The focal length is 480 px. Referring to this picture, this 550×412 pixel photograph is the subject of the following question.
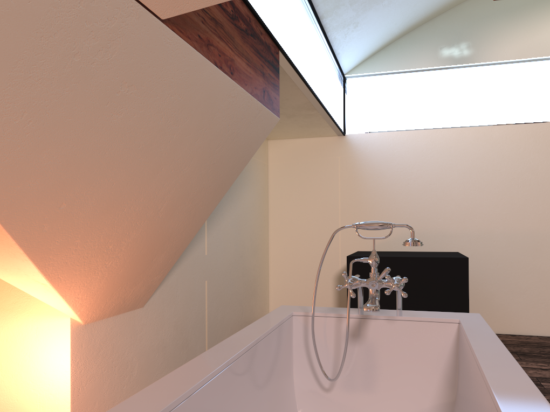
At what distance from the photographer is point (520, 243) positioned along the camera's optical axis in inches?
170

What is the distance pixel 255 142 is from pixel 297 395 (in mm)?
1214

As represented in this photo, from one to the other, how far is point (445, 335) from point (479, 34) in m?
3.75

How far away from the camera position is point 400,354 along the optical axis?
177 centimetres

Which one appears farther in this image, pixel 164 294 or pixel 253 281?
pixel 253 281

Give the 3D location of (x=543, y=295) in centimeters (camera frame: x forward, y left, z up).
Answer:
(426, -241, -81)

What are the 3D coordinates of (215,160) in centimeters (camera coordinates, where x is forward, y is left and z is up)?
(215, 27, 21)

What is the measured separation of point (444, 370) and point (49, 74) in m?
1.57

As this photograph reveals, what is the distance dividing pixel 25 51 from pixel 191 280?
7.70 ft

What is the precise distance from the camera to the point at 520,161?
4.36 metres

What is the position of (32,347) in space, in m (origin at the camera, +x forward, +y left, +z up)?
(2.13, 1.10, -0.64)

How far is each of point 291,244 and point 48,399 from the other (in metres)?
3.07

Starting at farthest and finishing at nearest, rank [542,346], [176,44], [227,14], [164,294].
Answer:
1. [542,346]
2. [164,294]
3. [227,14]
4. [176,44]

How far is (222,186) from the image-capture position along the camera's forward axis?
2.43 metres

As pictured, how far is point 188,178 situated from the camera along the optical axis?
2.05 m

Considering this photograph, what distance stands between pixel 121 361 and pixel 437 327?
1.60 metres

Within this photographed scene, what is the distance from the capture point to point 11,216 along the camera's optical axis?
1.32 meters

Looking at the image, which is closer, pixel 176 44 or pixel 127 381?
pixel 176 44

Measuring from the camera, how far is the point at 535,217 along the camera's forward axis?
4297 millimetres

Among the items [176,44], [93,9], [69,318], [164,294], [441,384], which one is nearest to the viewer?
[93,9]

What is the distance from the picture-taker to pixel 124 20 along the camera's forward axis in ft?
3.98

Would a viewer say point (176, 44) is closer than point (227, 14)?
Yes

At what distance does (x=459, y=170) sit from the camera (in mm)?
4499
